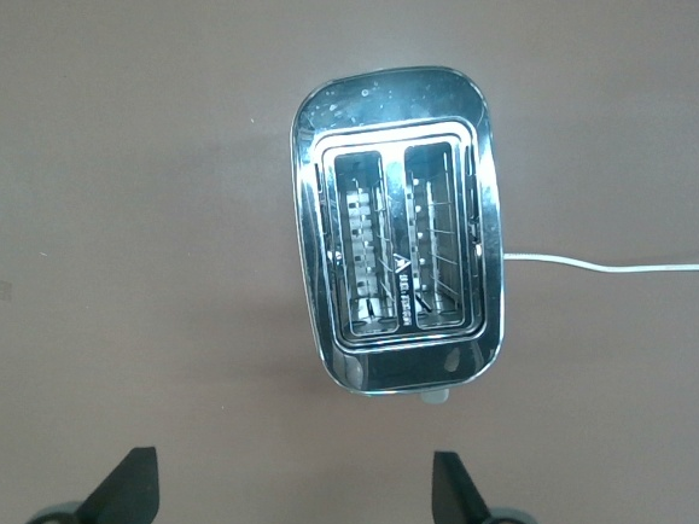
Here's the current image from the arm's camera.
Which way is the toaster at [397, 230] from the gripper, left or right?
right
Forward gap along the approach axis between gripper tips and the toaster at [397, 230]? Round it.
8 in
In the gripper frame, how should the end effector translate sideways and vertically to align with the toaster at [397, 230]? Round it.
right 3 in; up 3 in
